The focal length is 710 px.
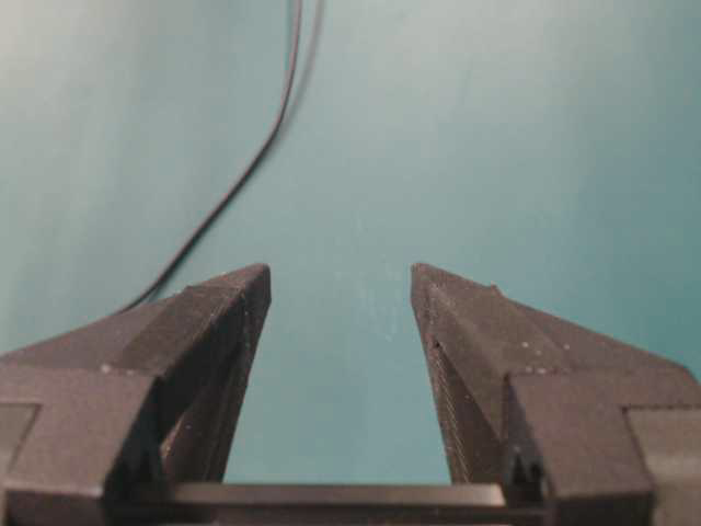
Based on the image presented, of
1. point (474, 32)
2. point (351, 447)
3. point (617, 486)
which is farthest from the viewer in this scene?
point (474, 32)

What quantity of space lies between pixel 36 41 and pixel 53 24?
0.014m

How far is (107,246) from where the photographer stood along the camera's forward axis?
0.346 meters

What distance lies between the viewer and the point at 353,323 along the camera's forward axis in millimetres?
328

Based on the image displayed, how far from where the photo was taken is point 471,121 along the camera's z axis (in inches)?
15.28

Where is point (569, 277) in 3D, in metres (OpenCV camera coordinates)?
(0.105, 0.002, 0.336)

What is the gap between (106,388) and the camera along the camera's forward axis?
0.079 meters

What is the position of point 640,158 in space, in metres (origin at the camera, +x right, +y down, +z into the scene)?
(0.152, -0.060, 0.369)

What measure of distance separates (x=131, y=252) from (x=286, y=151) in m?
0.095

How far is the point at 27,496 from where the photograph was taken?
66 mm

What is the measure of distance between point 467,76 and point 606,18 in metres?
0.091

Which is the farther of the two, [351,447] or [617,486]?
[351,447]

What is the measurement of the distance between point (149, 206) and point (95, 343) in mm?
279

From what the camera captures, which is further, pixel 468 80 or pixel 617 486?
pixel 468 80

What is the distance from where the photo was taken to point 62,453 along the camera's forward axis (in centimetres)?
7.0

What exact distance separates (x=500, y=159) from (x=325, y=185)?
93 mm

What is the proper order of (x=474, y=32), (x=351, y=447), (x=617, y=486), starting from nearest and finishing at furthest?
(x=617, y=486)
(x=351, y=447)
(x=474, y=32)

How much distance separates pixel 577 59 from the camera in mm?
400

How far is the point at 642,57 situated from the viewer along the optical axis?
15.63 inches

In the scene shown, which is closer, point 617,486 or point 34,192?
point 617,486

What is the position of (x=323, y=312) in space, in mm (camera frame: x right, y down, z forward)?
(-11, 18, 330)

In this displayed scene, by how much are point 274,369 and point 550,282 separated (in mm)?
135

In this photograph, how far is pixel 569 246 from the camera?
0.345m
